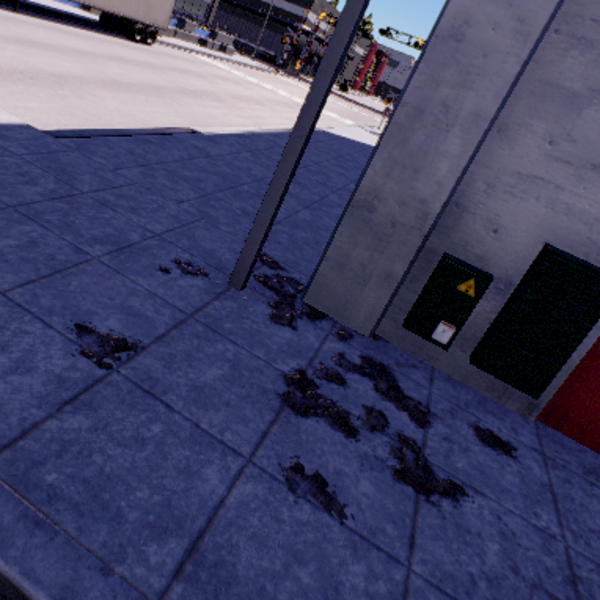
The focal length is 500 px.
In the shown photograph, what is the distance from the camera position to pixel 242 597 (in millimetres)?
2950

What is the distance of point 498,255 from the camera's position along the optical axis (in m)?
5.85

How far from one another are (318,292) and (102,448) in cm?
359

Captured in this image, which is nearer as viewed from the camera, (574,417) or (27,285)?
(27,285)

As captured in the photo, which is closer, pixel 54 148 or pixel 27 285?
pixel 27 285

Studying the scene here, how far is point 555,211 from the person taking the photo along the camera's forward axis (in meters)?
5.55

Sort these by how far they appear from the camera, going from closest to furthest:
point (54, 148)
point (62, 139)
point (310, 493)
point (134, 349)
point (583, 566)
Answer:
1. point (310, 493)
2. point (134, 349)
3. point (583, 566)
4. point (54, 148)
5. point (62, 139)

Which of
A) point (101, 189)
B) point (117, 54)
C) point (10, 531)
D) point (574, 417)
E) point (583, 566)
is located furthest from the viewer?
point (117, 54)

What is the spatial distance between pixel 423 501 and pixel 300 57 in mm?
72130

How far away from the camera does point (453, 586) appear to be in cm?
374

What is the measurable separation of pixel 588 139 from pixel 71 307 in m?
5.27

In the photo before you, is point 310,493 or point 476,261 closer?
point 310,493

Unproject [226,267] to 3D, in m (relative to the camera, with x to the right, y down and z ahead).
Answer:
(-0.96, -0.44, 6.38)

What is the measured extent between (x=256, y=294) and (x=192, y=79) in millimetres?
21159

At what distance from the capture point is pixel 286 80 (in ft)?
175

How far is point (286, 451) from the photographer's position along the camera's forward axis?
13.4ft

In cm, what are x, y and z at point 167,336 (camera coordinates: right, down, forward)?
(-124, 32, 460)

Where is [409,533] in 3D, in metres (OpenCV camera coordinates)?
(0.75, 1.65, 3.96)

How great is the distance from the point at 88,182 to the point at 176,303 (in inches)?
117

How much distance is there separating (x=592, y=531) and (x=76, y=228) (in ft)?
19.3

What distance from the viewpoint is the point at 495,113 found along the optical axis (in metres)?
5.20

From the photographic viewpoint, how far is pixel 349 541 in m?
3.64

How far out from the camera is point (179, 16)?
137ft
